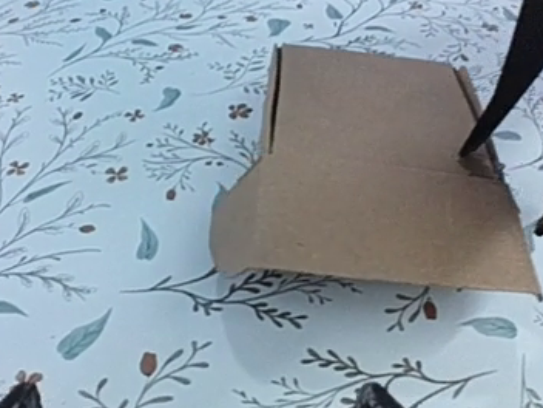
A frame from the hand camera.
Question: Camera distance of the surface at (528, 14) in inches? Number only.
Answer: 6.6

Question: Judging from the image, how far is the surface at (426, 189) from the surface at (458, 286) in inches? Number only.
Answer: 1.8

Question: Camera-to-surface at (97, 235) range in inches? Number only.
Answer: 10.3

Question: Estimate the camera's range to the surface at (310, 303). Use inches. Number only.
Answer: 9.6

